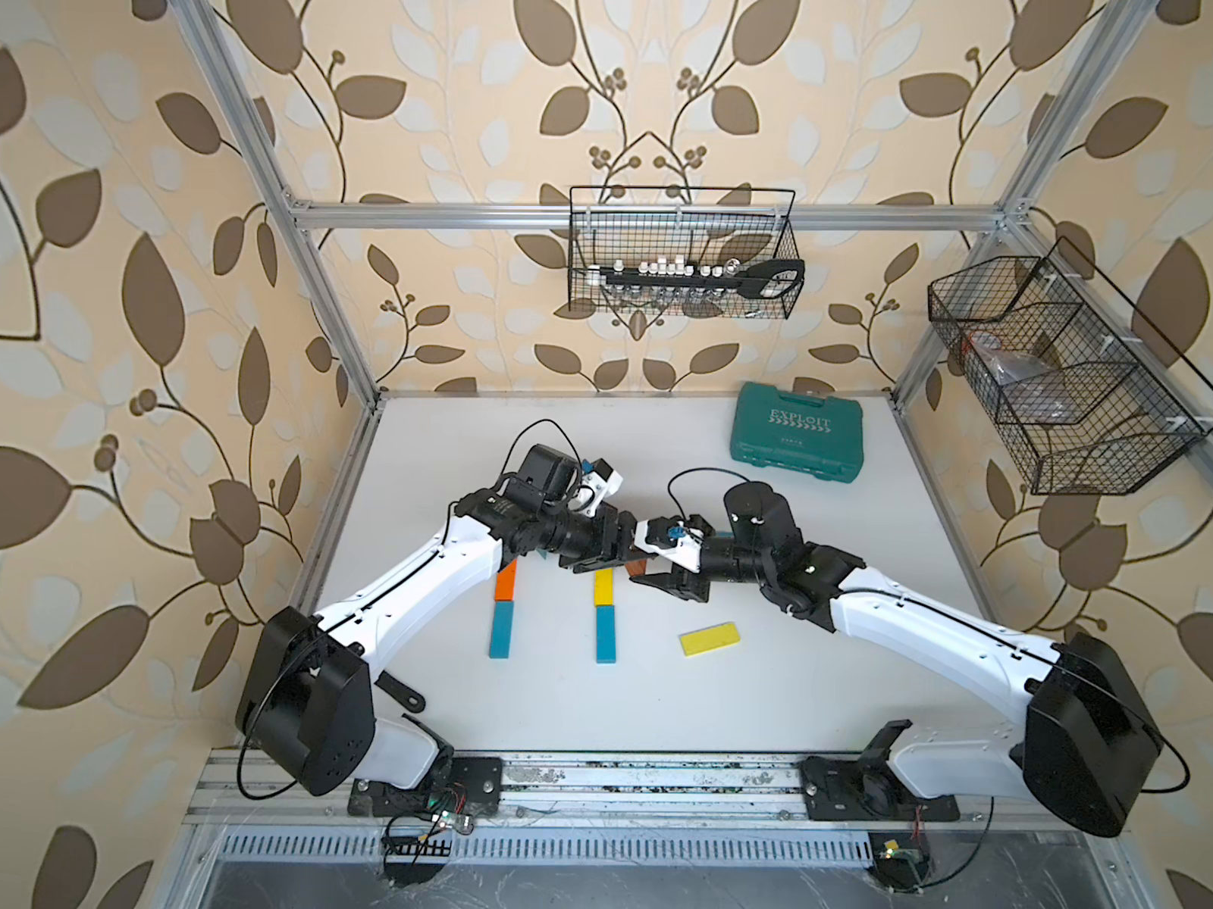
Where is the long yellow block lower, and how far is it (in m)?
(712, 638), 0.891 m
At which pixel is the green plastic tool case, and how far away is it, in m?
(771, 428), 1.110 m
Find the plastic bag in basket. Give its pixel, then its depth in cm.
(1025, 387), 71.2 cm
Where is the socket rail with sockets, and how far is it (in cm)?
(669, 277), 83.5 cm
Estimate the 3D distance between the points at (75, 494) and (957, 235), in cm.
130.6
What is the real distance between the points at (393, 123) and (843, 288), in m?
0.820
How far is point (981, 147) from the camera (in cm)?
86.3
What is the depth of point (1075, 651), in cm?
44.2
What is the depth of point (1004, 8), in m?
0.736
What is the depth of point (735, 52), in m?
0.770
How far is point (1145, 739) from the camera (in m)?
0.438
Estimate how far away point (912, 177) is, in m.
0.902
